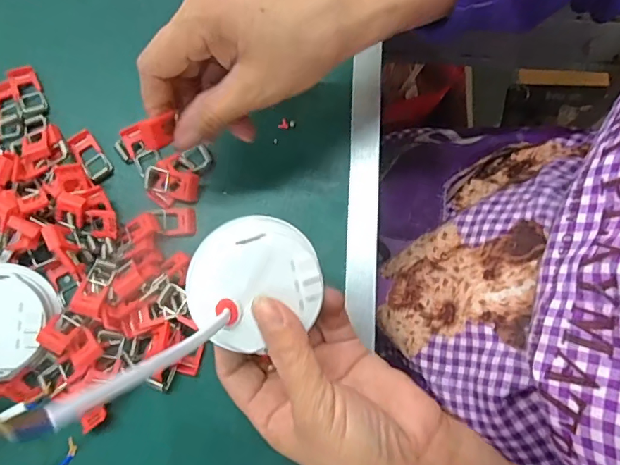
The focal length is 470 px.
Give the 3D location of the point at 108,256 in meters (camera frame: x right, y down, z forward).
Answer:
(-0.132, 0.015, 0.300)

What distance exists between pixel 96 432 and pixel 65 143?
19.1cm

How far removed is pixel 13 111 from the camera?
1.065 ft

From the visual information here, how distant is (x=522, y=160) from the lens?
1.313 feet

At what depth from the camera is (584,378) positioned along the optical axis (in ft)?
0.702

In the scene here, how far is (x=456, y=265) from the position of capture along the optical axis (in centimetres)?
34.0

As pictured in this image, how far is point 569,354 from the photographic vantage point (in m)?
0.223

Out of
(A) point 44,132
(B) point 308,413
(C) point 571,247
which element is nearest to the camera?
(B) point 308,413

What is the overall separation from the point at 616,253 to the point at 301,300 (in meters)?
0.140

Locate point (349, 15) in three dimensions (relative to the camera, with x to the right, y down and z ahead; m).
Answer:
(0.019, -0.107, 0.235)

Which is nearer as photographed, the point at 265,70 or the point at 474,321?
the point at 265,70

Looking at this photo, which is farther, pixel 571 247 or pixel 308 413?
pixel 571 247

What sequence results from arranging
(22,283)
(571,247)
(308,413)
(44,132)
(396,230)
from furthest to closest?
1. (396,230)
2. (44,132)
3. (22,283)
4. (571,247)
5. (308,413)

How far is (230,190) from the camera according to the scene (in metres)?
0.322

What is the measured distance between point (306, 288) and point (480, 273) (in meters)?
0.139

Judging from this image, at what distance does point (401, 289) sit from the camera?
0.356 meters

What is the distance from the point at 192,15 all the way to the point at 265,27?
3.5 centimetres

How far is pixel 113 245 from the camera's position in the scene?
302mm

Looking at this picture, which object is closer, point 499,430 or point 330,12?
point 330,12

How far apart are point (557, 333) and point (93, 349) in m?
0.254

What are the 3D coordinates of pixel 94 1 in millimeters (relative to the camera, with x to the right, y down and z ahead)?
(-164, -176, 349)

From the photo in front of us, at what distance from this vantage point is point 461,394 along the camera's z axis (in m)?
0.309

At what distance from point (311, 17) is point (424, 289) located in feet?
0.663
